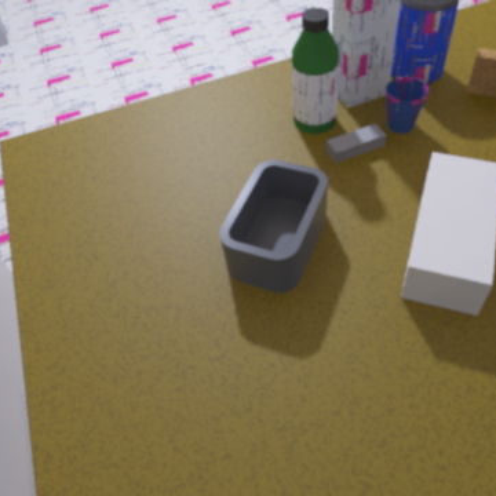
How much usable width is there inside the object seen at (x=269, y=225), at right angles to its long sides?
About 62 millimetres.

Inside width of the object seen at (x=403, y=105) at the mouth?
About 47 millimetres.

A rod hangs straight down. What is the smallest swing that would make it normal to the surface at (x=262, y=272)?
About 90°.

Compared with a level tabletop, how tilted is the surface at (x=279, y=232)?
About 0°.

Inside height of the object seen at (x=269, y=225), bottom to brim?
About 46 millimetres.

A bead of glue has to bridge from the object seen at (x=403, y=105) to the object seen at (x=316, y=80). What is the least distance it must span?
About 57 millimetres.

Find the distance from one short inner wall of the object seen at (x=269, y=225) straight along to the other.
About 107 millimetres.

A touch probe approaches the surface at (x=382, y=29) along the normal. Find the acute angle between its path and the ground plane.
About 0°.

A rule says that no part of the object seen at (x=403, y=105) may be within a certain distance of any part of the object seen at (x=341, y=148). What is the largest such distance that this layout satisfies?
About 19 millimetres.

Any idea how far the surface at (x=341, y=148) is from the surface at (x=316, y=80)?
About 82 millimetres.

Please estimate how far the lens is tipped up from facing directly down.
About 39°.

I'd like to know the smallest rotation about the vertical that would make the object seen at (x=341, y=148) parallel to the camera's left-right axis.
About 22°.

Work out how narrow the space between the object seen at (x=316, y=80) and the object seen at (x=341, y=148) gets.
About 32 millimetres.

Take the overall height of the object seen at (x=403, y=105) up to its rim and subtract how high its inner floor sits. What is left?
About 47 millimetres.

